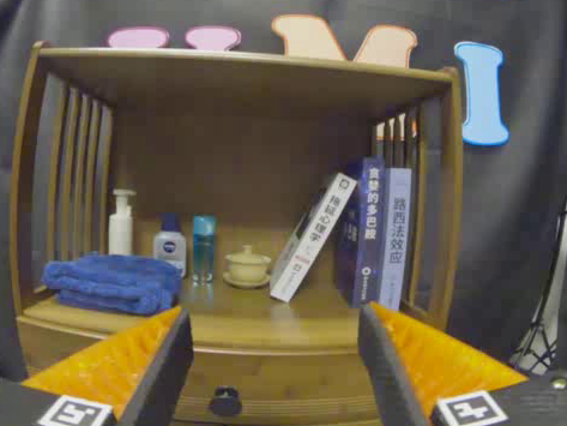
[request] I need to know which is nearer the camera, the spot at (72, 199) or the spot at (206, 189).
[reply] The spot at (72, 199)
[request] What's the camera depth reading for the spot at (285, 34), in inches?
[reply] 31 inches
[request] If I drew a straight line from the spot at (285, 34) to the spot at (426, 88), how long would it be, in inches?
[reply] 17 inches
